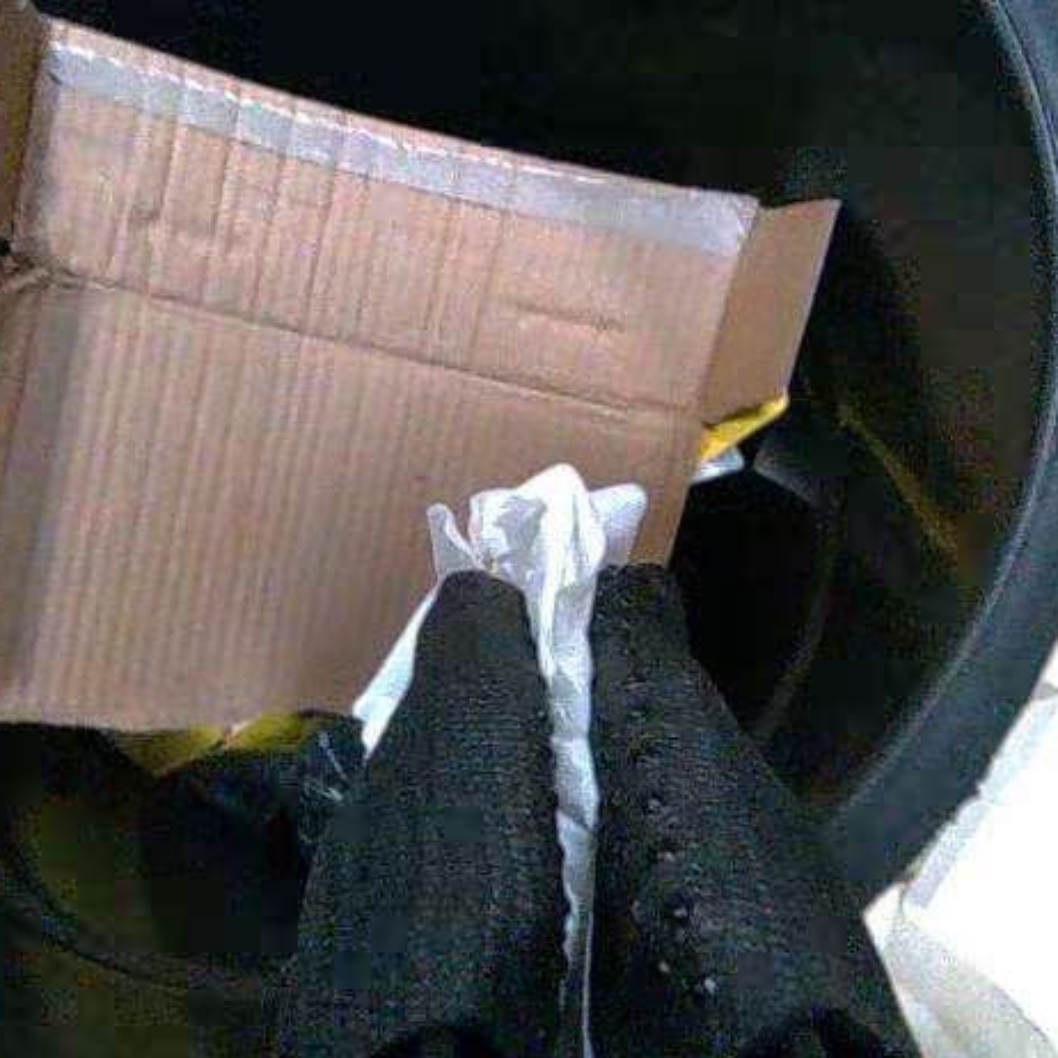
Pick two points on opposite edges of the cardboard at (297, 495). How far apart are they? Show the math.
Actual size ≈ 16.1 cm
Edges: (242, 718), (389, 125)
Apparent size = sqrt((389 - 242)^2 + (718 - 125)^2) = 611 px
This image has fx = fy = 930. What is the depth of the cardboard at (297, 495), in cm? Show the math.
Distance from the camera = focal length * actual size / apparent size = 930 * 16.1 / 611 = 24.5 cm
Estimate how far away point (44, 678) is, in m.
0.233
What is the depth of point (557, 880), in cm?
6.0
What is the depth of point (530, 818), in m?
0.062
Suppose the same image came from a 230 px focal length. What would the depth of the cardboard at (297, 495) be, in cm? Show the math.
Distance from the camera = focal length * actual size / apparent size = 230 * 16.1 / 611 = 6.1 cm
